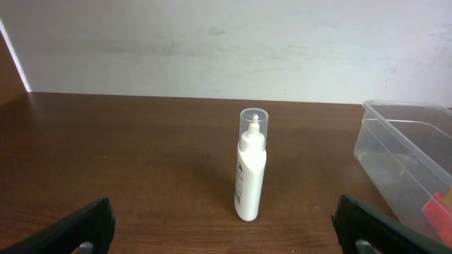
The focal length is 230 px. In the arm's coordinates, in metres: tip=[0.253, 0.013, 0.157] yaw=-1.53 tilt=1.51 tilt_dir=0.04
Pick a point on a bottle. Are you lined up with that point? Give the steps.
Bottle: pixel (251, 154)
Spot straight below the gripper: below the picture
Error right in the picture ≈ 0.029 m
Error up in the picture ≈ 0.133 m
Picture right, in the arm's axes = (cos(yaw), sin(yaw)) = (cos(-1.53), sin(-1.53)) = (0.041, -0.999)
Picture up, in the arm's axes = (-sin(yaw), cos(yaw)) = (0.999, 0.041)
Move = error right × picture right + error up × picture up = 0.029 × (0.041, -0.999) + 0.133 × (0.999, 0.041) = (0.134, -0.024) m
Goal = tip + move = (0.253, 0.013) + (0.134, -0.024) = (0.387, -0.011) m
Distance to move = √(0.134² + (-0.024)²) = 0.136 m
Lined up (within 0.02 m)? 0.136 ≥ 0.02, so no
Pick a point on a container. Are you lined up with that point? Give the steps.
Container: pixel (402, 152)
Spot straight below the gripper: below the picture
Error right in the picture ≈ 0.228 m
Error up in the picture ≈ 0.171 m
Picture right, in the arm's axes = (cos(yaw), sin(yaw)) = (cos(-1.53), sin(-1.53)) = (0.041, -0.999)
Picture up, in the arm's axes = (-sin(yaw), cos(yaw)) = (0.999, 0.041)
Move = error right × picture right + error up × picture up = 0.228 × (0.041, -0.999) + 0.171 × (0.999, 0.041) = (0.180, -0.221) m
Goal = tip + move = (0.253, 0.013) + (0.180, -0.221) = (0.433, -0.208) m
Distance to move = √(0.180² + (-0.221)²) = 0.285 m
Lined up (within 0.02 m)? 0.285 ≥ 0.02, so no
